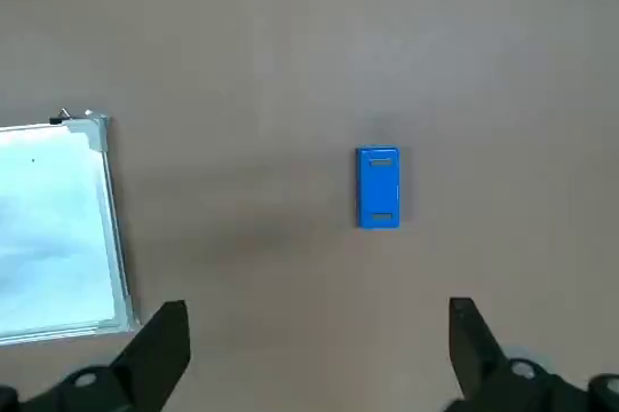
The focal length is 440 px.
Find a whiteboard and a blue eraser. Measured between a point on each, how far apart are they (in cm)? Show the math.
Whiteboard: at (52, 270), depth ~ 59.9 cm
Blue eraser: at (377, 161), depth ~ 58.4 cm
Gap across the image ~ 46.6 cm
Depth gap = 59.9 - 58.4 = 1.5 cm
Straight-line distance = sqrt(gap across the image**2 + depth gap**2) = sqrt(46.6**2 + 1.5**2) = 46.6 cm
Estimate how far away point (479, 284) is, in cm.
63.9
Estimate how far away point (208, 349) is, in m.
0.629
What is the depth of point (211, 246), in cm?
61.4
